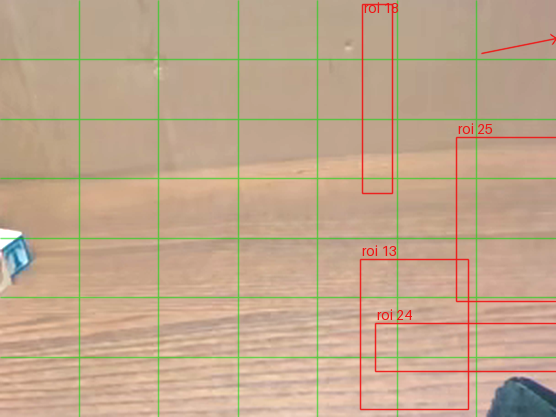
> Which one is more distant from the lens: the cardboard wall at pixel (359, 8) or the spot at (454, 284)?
Comparing the spot at (454, 284) and the cardboard wall at pixel (359, 8), the more distant object is the cardboard wall at pixel (359, 8).
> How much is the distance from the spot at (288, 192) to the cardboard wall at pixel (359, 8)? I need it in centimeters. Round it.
A string stretched from the spot at (288, 192) to the cardboard wall at pixel (359, 8) would measure 18 cm.
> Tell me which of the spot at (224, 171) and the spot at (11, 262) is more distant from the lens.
Looking at the spot at (224, 171) and the spot at (11, 262), the one further back is the spot at (224, 171).
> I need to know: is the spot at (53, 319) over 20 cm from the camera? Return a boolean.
true
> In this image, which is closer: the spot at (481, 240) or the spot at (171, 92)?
In the depth comparison of the spot at (481, 240) and the spot at (171, 92), the closer one is the spot at (481, 240).
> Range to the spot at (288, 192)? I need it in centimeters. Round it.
The camera's distance to the spot at (288, 192) comes out to 56 cm.
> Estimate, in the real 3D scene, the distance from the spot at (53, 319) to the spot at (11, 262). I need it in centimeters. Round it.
distance from the spot at (53, 319) to the spot at (11, 262) is roughly 8 cm
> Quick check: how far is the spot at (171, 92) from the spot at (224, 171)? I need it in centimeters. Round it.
Between the spot at (171, 92) and the spot at (224, 171), the distance is 10 cm.
